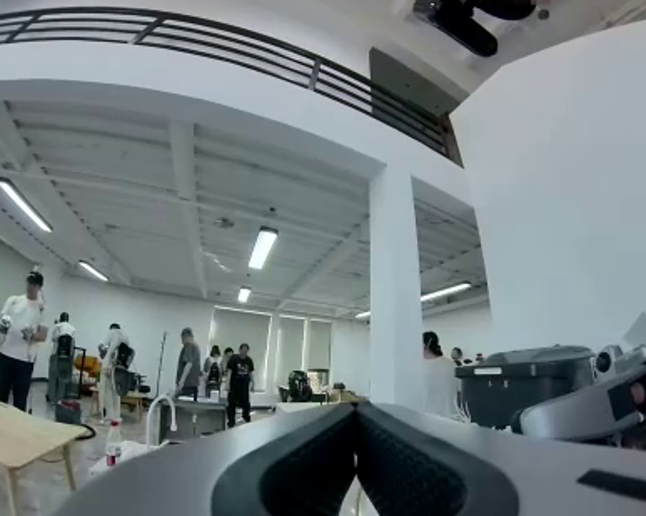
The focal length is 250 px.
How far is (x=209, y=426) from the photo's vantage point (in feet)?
8.781

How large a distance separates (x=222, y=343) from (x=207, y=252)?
2261mm

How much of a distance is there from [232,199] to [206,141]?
0.808 meters

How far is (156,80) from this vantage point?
4.106 ft

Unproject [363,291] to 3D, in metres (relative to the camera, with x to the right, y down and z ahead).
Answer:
(0.832, 0.698, 5.187)

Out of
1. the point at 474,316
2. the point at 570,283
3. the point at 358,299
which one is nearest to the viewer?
the point at 570,283

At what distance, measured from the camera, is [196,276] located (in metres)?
4.723

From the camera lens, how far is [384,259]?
148.3 cm

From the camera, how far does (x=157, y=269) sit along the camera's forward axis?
15.439ft

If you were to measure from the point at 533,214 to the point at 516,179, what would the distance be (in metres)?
0.363

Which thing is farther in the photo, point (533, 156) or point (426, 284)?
point (426, 284)

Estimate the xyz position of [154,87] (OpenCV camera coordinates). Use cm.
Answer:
(-101.0, -101.4, 123.2)

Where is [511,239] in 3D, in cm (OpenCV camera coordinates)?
(145.0, -16.8, 164.9)

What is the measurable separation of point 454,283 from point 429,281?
53.8 centimetres

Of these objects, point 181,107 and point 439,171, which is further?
point 439,171

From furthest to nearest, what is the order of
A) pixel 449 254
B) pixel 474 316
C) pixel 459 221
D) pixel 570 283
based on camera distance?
1. pixel 474 316
2. pixel 449 254
3. pixel 459 221
4. pixel 570 283

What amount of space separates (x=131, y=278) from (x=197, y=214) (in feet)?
11.841

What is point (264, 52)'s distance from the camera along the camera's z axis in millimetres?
1962

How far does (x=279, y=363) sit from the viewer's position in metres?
5.074

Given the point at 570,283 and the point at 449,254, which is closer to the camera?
the point at 570,283

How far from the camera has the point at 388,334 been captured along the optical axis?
1.286 m

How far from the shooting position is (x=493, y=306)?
66.07 inches

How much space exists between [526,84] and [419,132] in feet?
3.760
